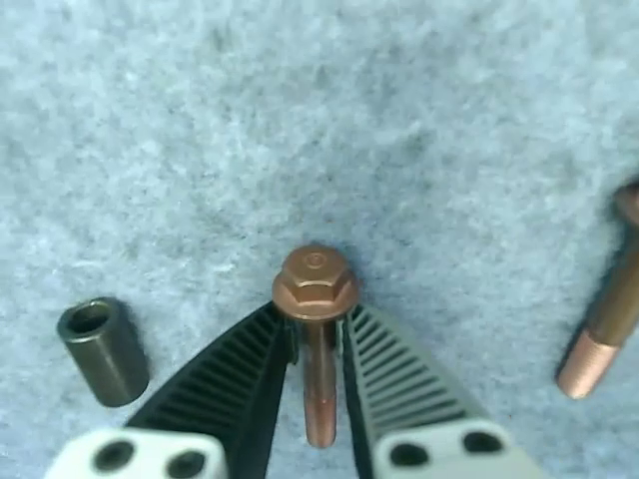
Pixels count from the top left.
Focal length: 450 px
- Quick question, how long is the dark sleeve? Report lengths in centimetres.
- 3.6 centimetres
- i need the depth for the dark sleeve
Report lengths in centimetres.
- 12.9 centimetres
- Find the depth of the copper bolt. Report lengths in centimetres.
- 10.1 centimetres
